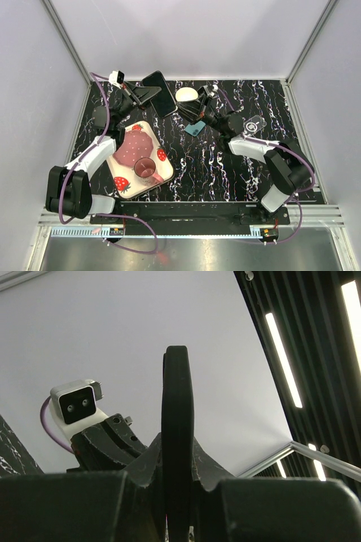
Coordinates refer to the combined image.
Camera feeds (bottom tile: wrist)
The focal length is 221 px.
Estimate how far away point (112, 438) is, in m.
0.25
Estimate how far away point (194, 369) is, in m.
0.85
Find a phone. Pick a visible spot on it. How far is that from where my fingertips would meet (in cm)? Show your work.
Where the fingertips would meet: pixel (178, 437), depth ≈ 14.9 cm
Phone: pixel (176, 407), depth ≈ 8.0 cm
Forward = object depth - fingertip depth = 8.0 - 14.9 = -6.9 cm
Right of the fingertips ≈ 0.0 cm
Down from the fingertips ≈ -2.0 cm
Distance = √(forward² + right² + down²) = √((-6.9)² + 0.0² + (-2.0)²) = 7.2 cm
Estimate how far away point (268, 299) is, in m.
2.22
